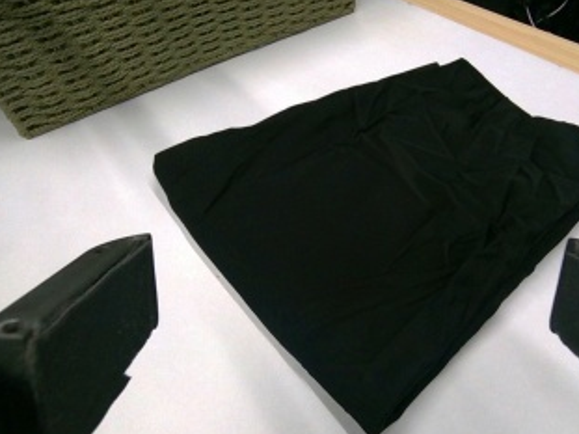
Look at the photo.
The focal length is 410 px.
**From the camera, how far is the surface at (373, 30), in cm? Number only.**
45.5

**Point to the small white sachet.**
Not visible

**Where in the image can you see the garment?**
(384, 226)

